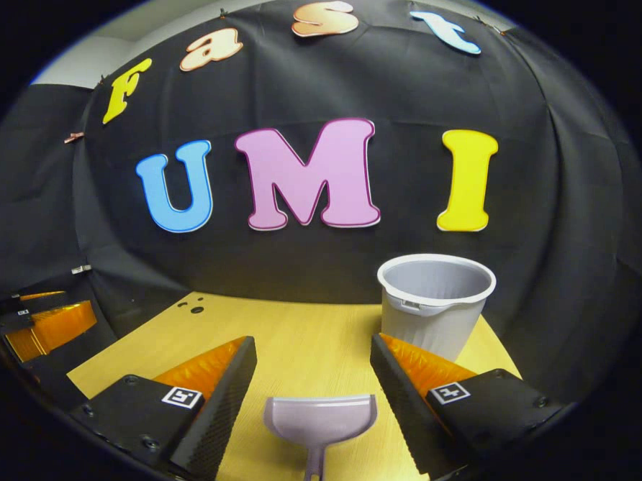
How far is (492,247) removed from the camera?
0.54 metres

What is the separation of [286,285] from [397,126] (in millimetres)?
603

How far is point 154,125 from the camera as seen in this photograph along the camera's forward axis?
498mm

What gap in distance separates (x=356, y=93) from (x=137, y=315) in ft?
4.07

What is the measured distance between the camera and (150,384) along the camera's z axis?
0.203ft

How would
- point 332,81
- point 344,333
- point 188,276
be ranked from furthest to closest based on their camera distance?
point 188,276, point 344,333, point 332,81

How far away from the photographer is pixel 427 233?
0.57 meters

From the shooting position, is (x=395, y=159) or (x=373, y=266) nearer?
(x=395, y=159)

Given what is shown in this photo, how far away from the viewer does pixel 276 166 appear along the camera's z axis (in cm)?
54.7

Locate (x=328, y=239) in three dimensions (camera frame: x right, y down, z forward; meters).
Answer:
(0.021, -0.004, 0.617)

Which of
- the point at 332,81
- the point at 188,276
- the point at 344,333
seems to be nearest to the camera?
the point at 332,81

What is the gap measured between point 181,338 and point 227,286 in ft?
0.89

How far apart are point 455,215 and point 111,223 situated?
118.9 cm

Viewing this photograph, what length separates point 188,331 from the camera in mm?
602

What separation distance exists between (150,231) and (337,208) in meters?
0.63

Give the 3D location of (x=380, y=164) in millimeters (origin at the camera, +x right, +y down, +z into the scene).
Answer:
(145, -207, 514)

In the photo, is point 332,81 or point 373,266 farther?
point 373,266

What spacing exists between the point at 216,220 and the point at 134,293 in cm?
58.0

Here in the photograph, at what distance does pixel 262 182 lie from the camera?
57.2 cm

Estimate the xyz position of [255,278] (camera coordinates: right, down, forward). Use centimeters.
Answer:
(-21.0, 14.1, 71.6)

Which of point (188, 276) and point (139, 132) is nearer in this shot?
point (139, 132)

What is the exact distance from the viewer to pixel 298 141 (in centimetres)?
51.2

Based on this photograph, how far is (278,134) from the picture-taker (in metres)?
0.51
